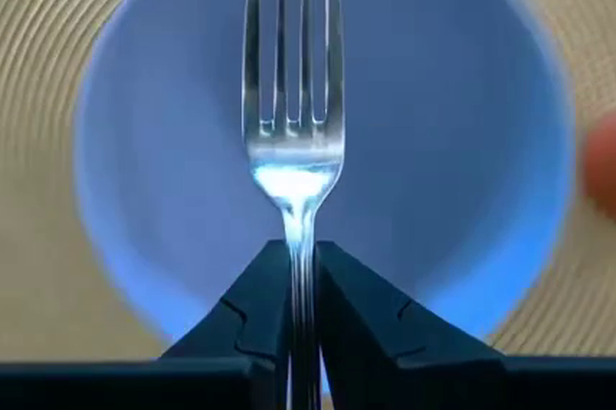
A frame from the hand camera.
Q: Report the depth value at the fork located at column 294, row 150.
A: From the viewpoint of this photo, the fork located at column 294, row 150 is 0.110 m away.
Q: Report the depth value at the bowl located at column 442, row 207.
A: From the viewpoint of this photo, the bowl located at column 442, row 207 is 0.172 m away.
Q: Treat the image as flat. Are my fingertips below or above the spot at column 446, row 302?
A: In the image, the fingertips are above the spot at column 446, row 302.
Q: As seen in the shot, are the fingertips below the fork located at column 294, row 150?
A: Yes.
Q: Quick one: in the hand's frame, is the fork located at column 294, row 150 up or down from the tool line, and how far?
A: On the wrist cam picture, the fork located at column 294, row 150 is away from where the fingers aim, vertically, by 0.023 m up.
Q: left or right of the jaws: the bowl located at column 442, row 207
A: To line up with the bowl located at column 442, row 207, the gripper must shift right.
